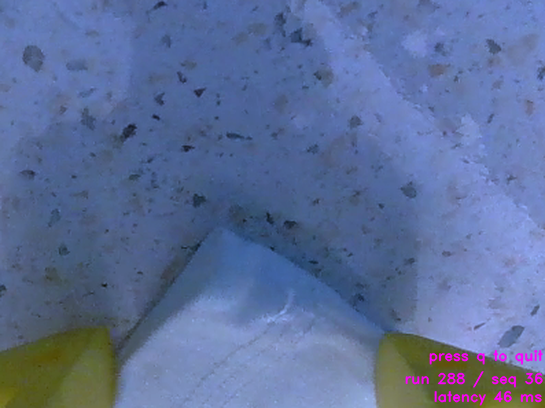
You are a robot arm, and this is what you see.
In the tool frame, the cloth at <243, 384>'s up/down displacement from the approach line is 0.3 centimetres down.
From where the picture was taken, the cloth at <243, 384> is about 9.2 centimetres away.
